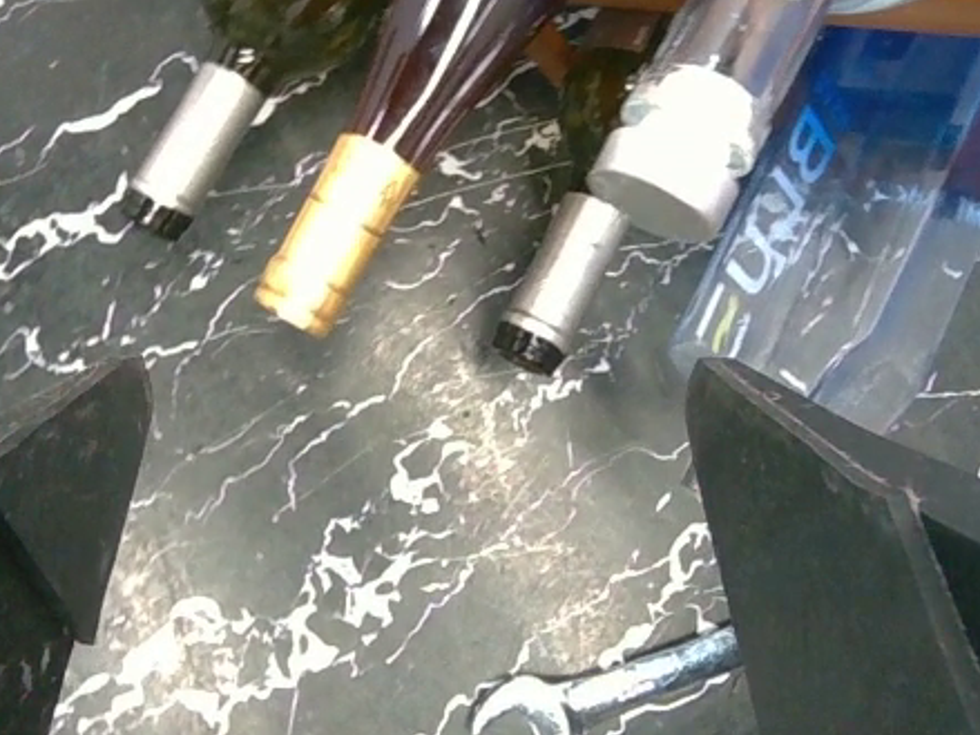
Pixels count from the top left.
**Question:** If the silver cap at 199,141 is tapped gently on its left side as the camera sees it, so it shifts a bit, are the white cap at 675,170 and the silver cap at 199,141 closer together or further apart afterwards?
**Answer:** closer together

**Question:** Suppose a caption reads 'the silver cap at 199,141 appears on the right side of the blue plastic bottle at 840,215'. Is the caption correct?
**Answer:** no

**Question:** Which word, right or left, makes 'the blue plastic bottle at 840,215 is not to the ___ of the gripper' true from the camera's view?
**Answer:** left

